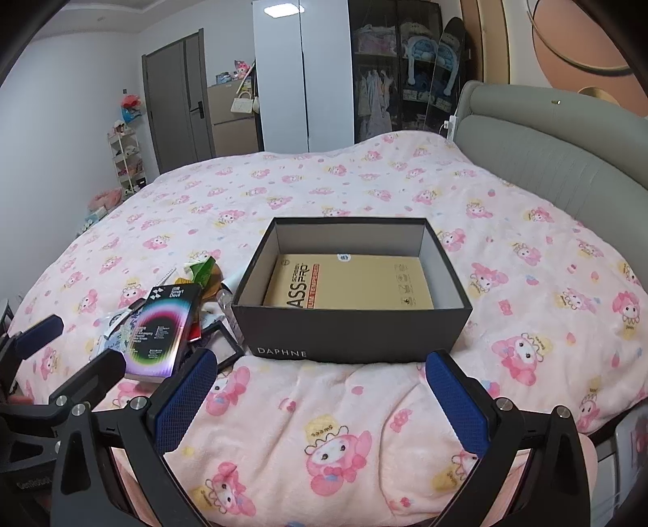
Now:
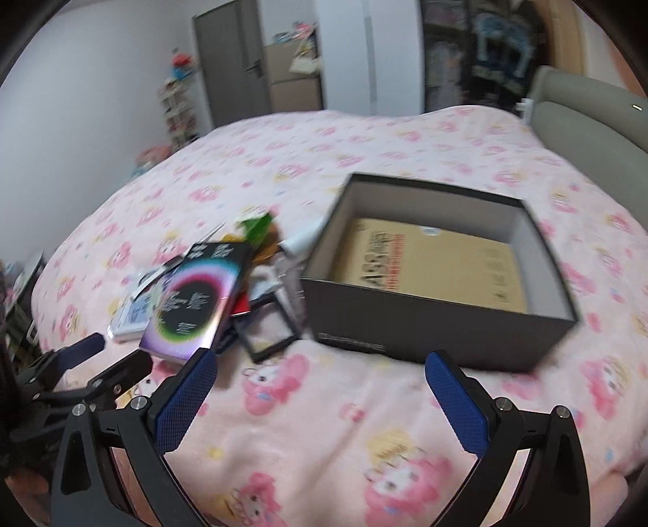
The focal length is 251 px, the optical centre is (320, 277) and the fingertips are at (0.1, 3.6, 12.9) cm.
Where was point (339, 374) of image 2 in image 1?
[275, 377]
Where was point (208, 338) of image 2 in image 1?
[172, 359]
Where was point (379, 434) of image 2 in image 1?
[311, 419]
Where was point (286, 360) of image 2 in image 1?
[234, 372]
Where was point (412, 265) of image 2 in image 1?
[327, 287]
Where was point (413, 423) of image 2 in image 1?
[337, 407]
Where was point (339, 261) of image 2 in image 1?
[269, 292]
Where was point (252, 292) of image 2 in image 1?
[203, 322]
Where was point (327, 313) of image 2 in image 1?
[258, 332]
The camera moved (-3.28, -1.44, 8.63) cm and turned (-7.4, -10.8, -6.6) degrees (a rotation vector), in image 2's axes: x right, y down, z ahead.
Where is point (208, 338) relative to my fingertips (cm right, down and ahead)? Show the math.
In image 1: (172, 359)
Lens distortion: too large to triangulate
Estimated depth ≈ 24.1 cm
Right of the camera ≈ -11.9 cm
Down from the camera ≈ 6.4 cm
From the fingertips = (right, down, depth) - fingertips = (-11.9, 6.4, 24.1) - (0.1, 3.6, 12.9) = (-12.0, 2.8, 11.2) cm
Between the fingers? no
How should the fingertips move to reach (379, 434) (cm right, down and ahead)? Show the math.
In image 1: (311, 419)
Lens distortion: too large to triangulate
Estimated depth ≈ 20.1 cm
Right of the camera ≈ 5.7 cm
Down from the camera ≈ 15.0 cm
From the fingertips = (right, down, depth) - fingertips = (5.7, 15.0, 20.1) - (0.1, 3.6, 12.9) = (5.6, 11.4, 7.2) cm
Between the fingers? no
